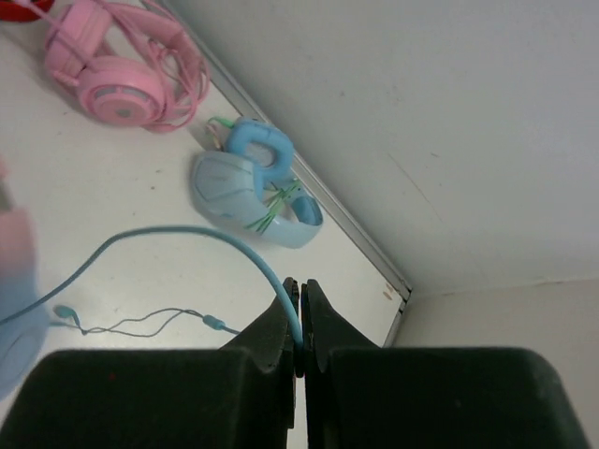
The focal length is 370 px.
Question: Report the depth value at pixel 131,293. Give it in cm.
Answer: 48.2 cm, roughly.

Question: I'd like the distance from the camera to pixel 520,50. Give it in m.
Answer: Roughly 0.446 m from the viewpoint.

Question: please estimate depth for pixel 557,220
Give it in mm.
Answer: Roughly 586 mm from the viewpoint.

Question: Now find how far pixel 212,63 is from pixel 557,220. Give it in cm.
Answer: It comes to 63.3 cm.

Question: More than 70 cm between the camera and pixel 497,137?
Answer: No

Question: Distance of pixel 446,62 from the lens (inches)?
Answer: I'd say 19.5 in.

